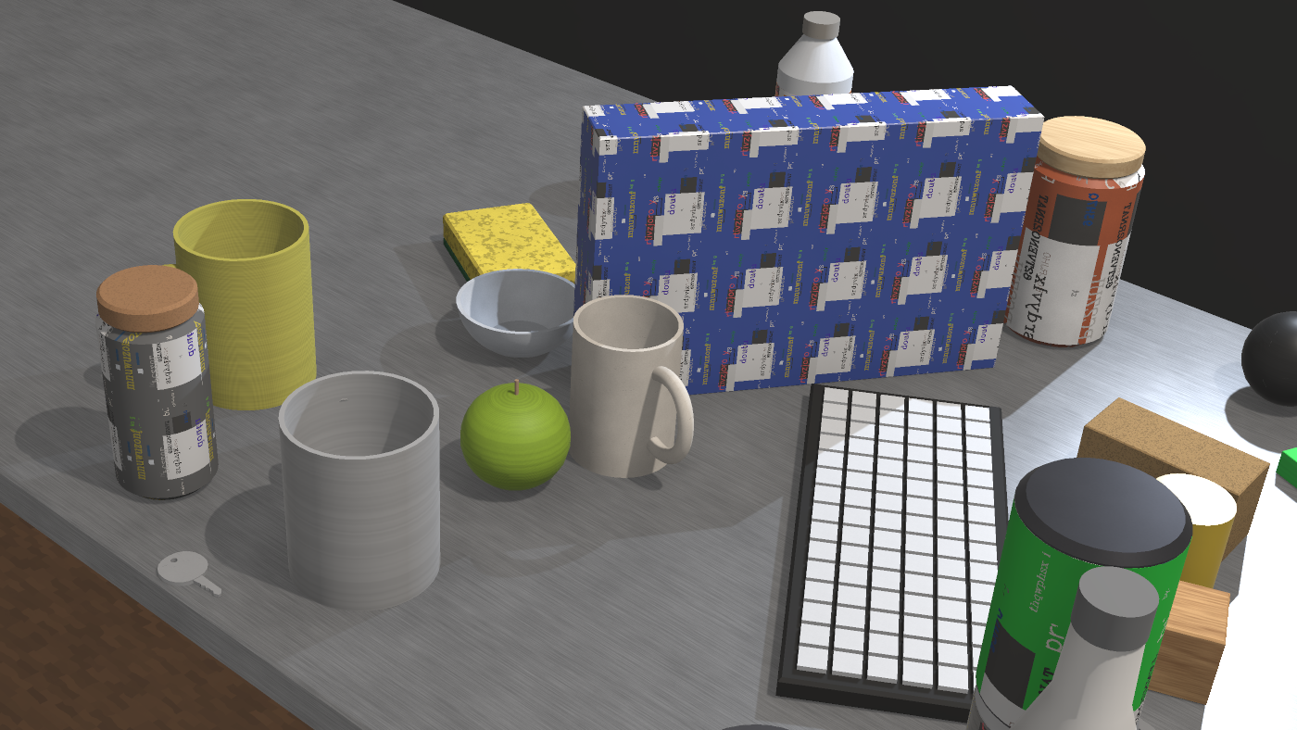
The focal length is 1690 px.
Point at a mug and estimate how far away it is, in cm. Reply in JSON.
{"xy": [362, 502], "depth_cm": 91.5}
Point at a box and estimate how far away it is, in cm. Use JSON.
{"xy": [812, 228], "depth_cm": 111.5}
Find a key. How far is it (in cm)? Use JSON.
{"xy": [186, 571], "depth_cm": 97.1}
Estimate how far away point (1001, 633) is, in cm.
73.4
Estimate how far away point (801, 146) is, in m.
1.080
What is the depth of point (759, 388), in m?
1.176
